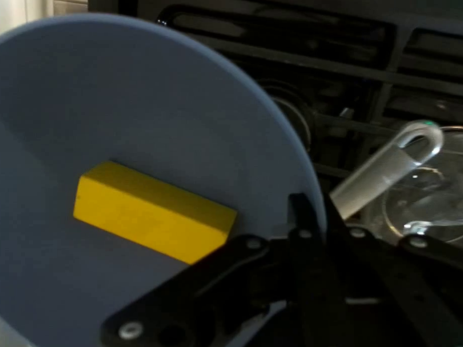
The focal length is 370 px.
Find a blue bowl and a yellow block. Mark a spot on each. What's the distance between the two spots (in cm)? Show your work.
Blue bowl: pixel (136, 127), depth ≈ 20.5 cm
Yellow block: pixel (154, 213), depth ≈ 20.4 cm
Offset in the image plane ≈ 4.9 cm
Depth offset = 20.5 - 20.4 = 0.1 cm
Total distance = √(offset in the image plane² + depth offset²) = √(4.9² + 0.1²) = 4.9 cm
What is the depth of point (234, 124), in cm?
18.0
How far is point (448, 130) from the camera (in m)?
0.32
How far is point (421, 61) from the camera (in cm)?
34.8
